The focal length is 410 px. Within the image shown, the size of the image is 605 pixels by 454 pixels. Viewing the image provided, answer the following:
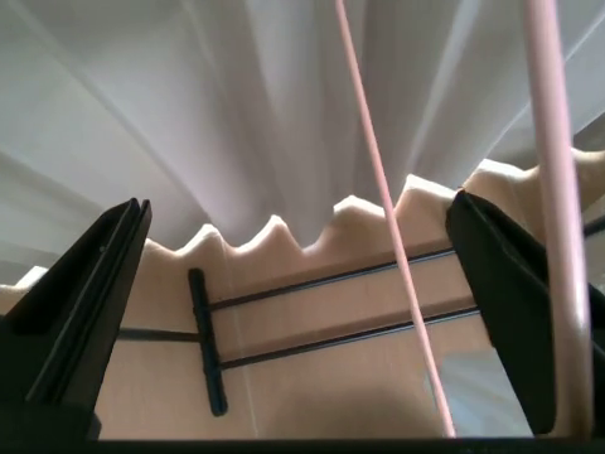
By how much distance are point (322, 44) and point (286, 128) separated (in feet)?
0.369

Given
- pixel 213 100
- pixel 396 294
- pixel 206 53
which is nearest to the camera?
pixel 206 53

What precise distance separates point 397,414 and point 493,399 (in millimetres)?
234

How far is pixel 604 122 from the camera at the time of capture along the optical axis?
1.038 metres

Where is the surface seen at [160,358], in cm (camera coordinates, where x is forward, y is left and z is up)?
(114.6, 40.4, -37.2)

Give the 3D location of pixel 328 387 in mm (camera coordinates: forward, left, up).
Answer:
(1095, -64, -419)

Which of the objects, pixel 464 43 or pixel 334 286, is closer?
pixel 464 43

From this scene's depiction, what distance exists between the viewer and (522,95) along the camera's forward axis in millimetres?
723

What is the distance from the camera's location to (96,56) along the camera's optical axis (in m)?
0.442

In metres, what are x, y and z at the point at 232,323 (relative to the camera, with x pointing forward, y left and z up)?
(1.159, 0.200, -0.270)

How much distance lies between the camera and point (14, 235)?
815 millimetres

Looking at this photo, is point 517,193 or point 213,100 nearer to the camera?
point 213,100

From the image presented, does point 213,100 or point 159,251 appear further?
point 159,251

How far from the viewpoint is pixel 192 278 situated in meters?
1.187

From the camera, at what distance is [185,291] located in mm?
1193

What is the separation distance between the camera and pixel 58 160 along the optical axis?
0.607m

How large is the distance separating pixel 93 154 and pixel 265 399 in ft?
2.522

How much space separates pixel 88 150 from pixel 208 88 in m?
0.225

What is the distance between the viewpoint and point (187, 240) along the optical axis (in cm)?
119.4

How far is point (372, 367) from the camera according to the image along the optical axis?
43.37 inches

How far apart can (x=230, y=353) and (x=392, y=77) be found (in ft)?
2.729

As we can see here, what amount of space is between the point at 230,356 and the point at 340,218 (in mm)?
499

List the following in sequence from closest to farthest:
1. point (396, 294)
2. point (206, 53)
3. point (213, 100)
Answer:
point (206, 53), point (213, 100), point (396, 294)
